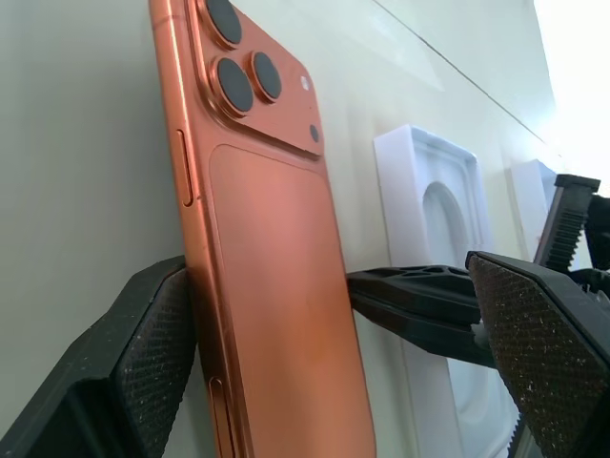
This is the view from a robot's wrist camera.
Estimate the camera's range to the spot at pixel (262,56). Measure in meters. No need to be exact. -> Its depth is about 0.12 m.
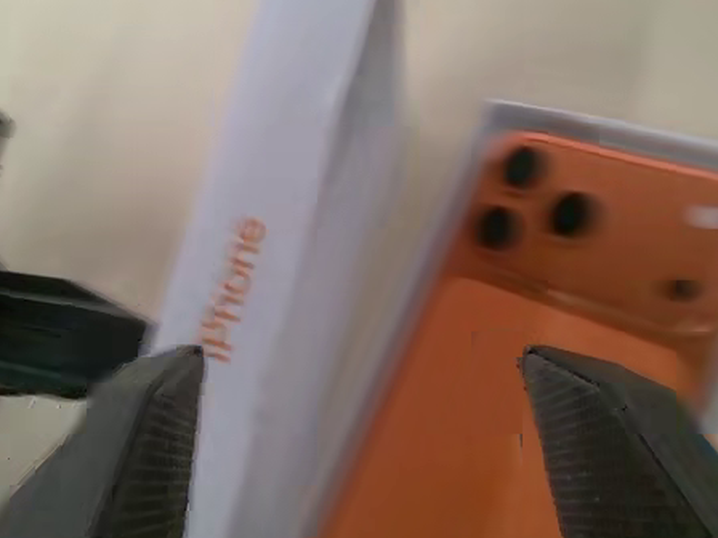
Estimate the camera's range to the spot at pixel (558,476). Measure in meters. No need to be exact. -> Its depth is about 0.09 m.
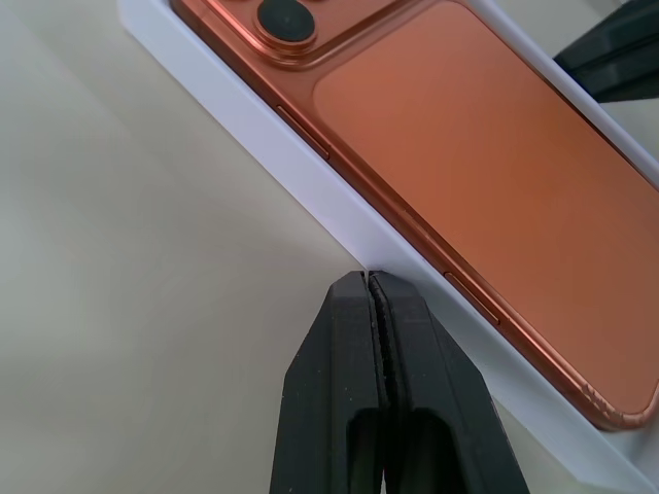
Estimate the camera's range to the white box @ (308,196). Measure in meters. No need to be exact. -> Its depth is about 0.10 m.
